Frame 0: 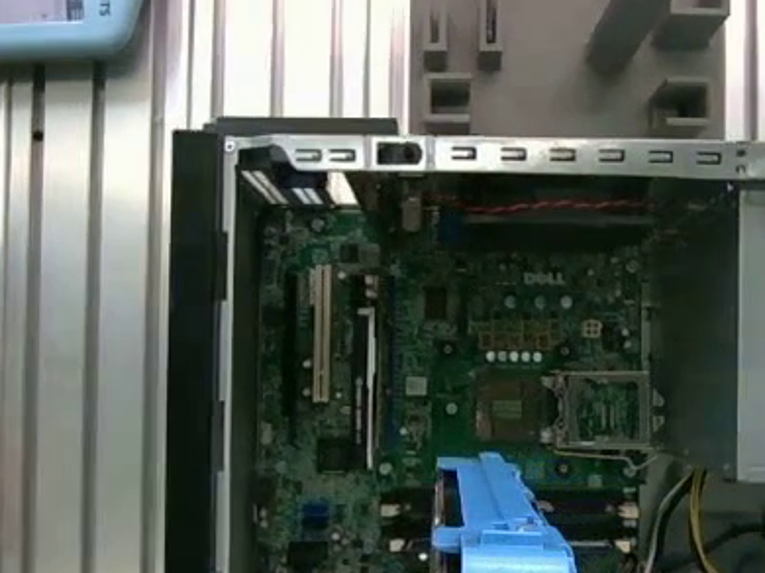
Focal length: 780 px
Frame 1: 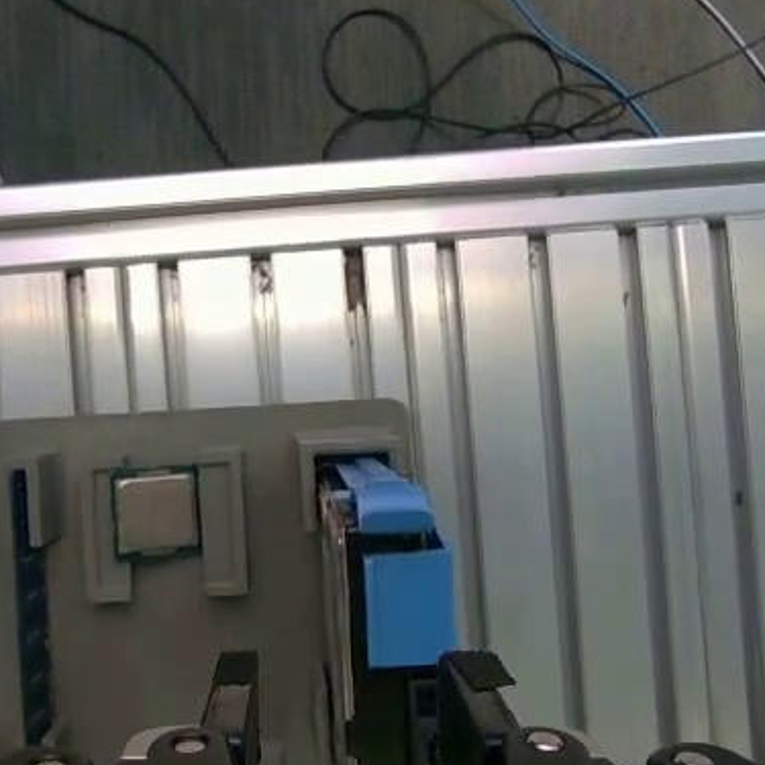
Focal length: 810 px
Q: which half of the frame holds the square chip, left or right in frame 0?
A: Right
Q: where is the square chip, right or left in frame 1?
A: Left
